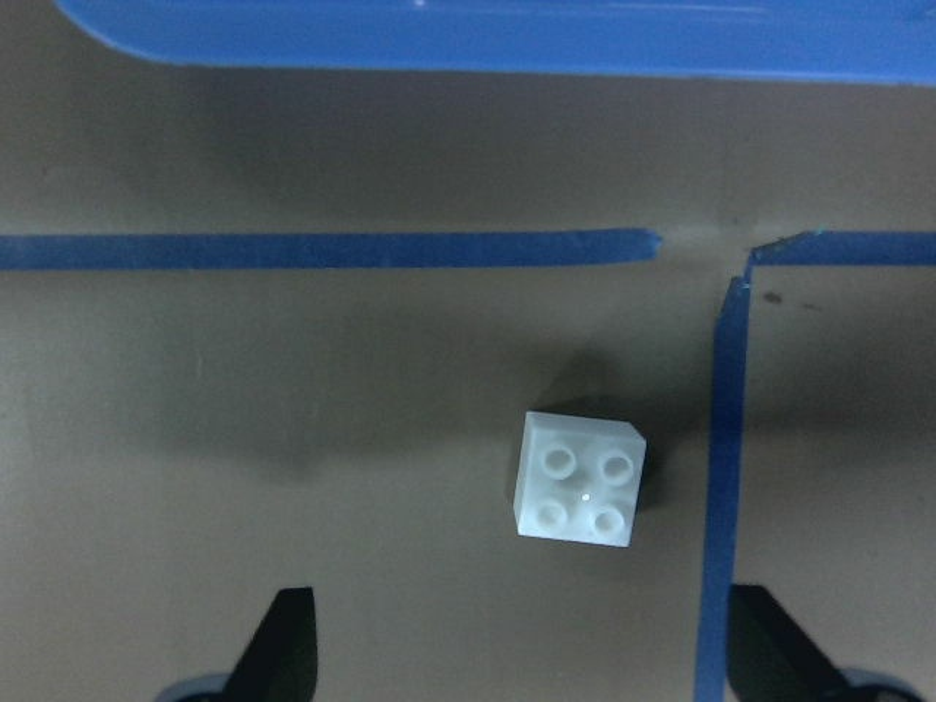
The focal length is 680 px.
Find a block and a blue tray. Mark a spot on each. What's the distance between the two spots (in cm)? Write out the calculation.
Block: at (579, 464), depth ≈ 18.4 cm
Blue tray: at (385, 29), depth ≈ 16.4 cm
Difference in the image plane ≈ 12.0 cm
Depth difference = 18.4 − 16.4 = 2.0 cm
Straight-line distance = √(difference in the image plane² + depth difference²) = √(12.0² + 2.0²) = 12.2 cm
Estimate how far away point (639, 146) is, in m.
0.188
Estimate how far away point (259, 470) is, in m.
0.198
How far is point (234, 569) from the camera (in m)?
0.203
